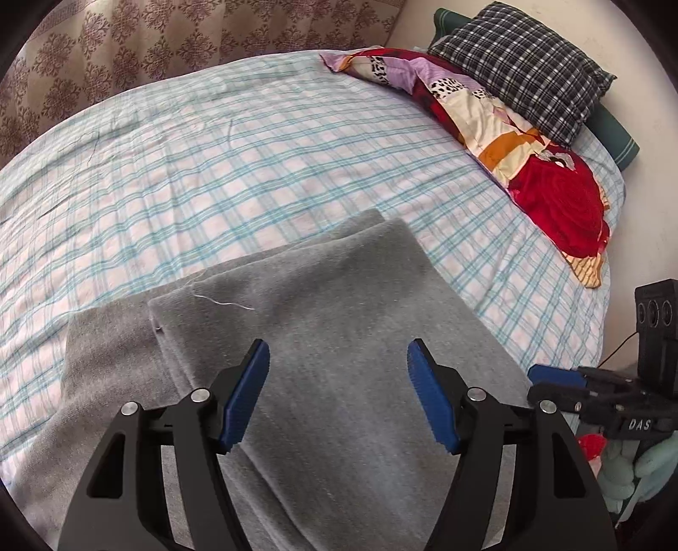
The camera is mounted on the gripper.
I'm trying to tell which is farther from the camera, the surface at (x=182, y=432) or the surface at (x=164, y=372). Answer in a sentence. Between the surface at (x=182, y=432) and the surface at (x=164, y=372), the more distant from the lens is the surface at (x=164, y=372).
Let me know the depth of the surface at (x=326, y=318). Answer in a sentence. Along the camera's viewing axis, the surface at (x=326, y=318) is 15.1 cm out.
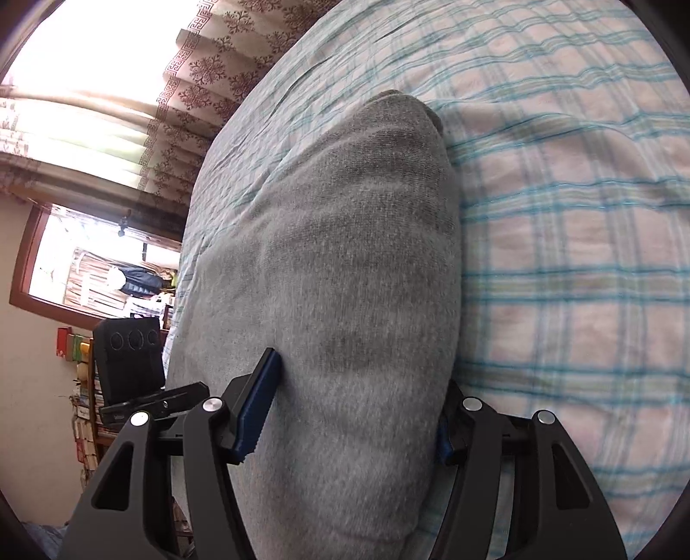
I'm trying to tell which is farther from the camera, the surface at (x=461, y=396) or the surface at (x=270, y=174). Answer in a sentence. Between the surface at (x=461, y=396) and the surface at (x=270, y=174), the more distant from the lens is the surface at (x=270, y=174).
Let me know the depth of the surface at (x=477, y=485). Answer in a sentence. Along the camera's viewing axis, the surface at (x=477, y=485) is 4.2 cm out.
